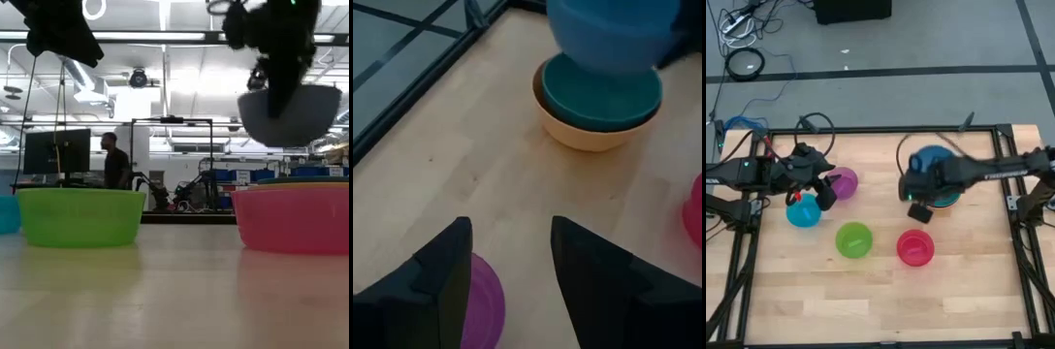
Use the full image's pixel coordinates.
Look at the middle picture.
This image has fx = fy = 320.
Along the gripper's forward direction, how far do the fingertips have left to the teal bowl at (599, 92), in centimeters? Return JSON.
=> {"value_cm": 32.5}
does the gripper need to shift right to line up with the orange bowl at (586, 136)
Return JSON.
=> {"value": true}
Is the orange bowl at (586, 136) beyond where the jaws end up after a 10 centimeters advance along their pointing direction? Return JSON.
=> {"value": true}
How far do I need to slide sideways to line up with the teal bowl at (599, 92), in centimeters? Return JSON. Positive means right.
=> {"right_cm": 13.6}
